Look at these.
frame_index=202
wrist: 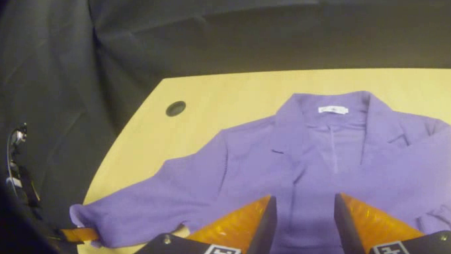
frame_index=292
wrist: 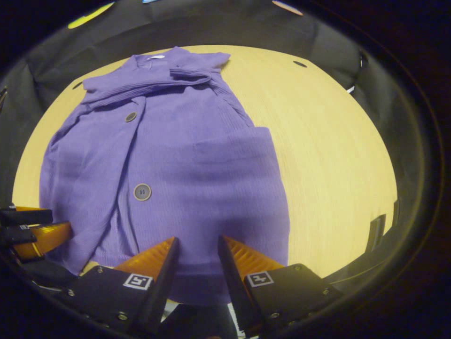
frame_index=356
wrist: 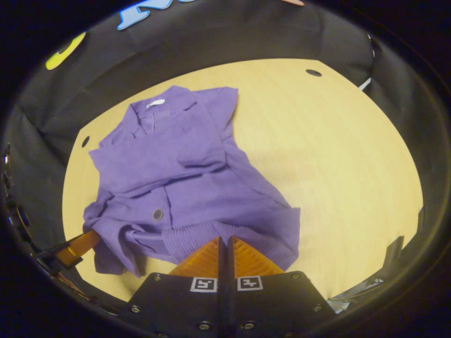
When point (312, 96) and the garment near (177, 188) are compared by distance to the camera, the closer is the garment near (177, 188).
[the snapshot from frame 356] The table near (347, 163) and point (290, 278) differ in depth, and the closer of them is point (290, 278).
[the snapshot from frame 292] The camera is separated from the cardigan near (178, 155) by 15.9 centimeters.
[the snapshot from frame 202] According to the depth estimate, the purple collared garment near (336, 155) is 28.9 centimeters from the camera.
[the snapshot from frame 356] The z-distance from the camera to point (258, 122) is 27.8 centimeters.
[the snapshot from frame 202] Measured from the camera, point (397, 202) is 18.4 centimeters away.
